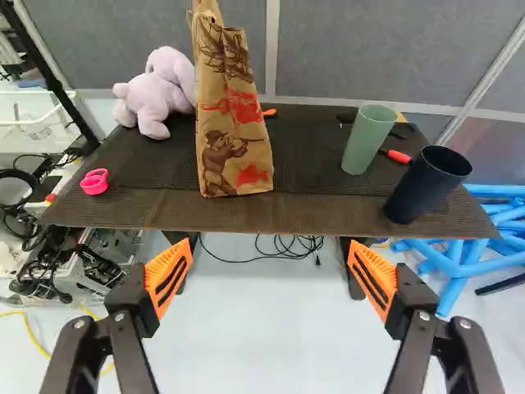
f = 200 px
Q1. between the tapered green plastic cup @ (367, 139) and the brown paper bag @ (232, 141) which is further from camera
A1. The tapered green plastic cup.

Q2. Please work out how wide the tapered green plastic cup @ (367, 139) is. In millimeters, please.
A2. 78mm or so.

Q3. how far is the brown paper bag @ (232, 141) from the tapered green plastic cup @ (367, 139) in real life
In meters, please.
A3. About 0.327m, straight-line.

